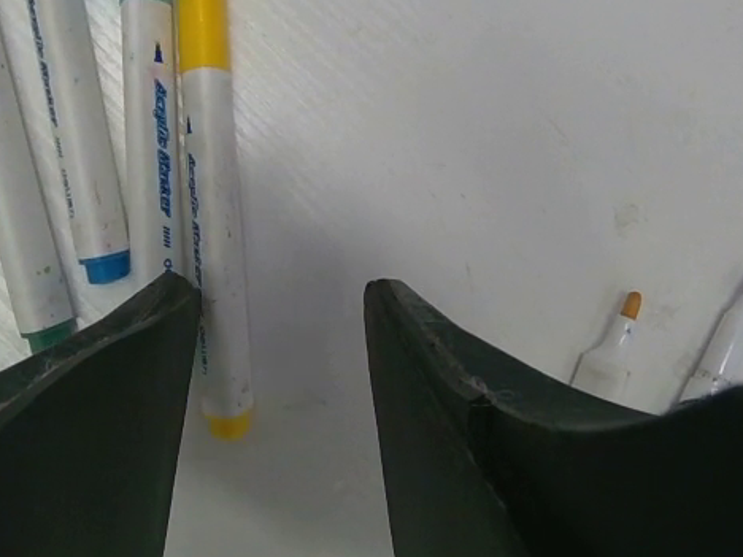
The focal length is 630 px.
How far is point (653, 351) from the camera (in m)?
0.18
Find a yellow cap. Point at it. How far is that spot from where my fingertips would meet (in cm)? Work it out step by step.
Where the fingertips would meet: pixel (279, 289), depth ≈ 14.9 cm
Yellow cap: pixel (204, 42), depth ≈ 15.1 cm
Forward = object depth - fingertip depth = 15.1 - 14.9 = 0.2 cm
Right of the fingertips ≈ -1.8 cm
Down from the fingertips ≈ -6.0 cm
Total distance = √(forward² + right² + down²) = √(0.2² + (-1.8)² + (-6.0)²) = 6.3 cm
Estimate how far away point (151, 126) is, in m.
0.15
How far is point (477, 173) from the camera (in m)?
0.17
